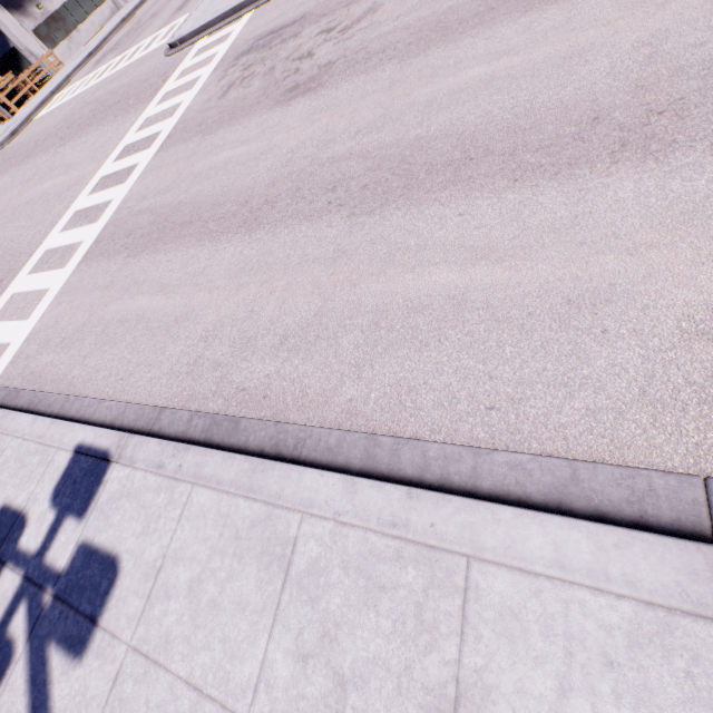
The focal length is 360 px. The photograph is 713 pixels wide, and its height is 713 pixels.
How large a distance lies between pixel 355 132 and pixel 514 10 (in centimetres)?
305

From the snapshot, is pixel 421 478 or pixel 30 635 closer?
pixel 421 478

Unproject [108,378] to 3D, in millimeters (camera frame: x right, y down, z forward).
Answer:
(-3667, 321, 5273)

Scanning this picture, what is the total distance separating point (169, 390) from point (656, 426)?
4908mm

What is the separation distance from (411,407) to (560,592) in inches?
62.2

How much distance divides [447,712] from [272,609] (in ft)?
4.11

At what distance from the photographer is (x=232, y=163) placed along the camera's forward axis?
7.15 m

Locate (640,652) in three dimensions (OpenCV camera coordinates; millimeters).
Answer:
(1391, 1451, 1749)

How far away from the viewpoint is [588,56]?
4.37 metres

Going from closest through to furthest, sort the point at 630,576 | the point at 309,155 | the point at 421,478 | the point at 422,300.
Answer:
the point at 630,576 → the point at 421,478 → the point at 422,300 → the point at 309,155

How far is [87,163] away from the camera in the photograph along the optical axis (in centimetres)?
1190

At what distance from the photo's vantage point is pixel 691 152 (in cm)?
321

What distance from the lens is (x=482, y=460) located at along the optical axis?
2625 mm

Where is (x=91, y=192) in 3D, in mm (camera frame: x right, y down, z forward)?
(-7503, -4660, 10109)

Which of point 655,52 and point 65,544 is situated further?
point 655,52

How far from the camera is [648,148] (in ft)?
11.2

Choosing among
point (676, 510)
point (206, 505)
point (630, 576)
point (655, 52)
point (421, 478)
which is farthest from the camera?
point (655, 52)

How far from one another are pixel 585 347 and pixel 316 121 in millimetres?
6145

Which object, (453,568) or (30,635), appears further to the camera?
(30,635)

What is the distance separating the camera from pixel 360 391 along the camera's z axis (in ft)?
11.2

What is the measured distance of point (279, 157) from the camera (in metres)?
6.43

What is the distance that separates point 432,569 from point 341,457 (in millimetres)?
1140

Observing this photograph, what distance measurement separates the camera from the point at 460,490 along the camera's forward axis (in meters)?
2.59
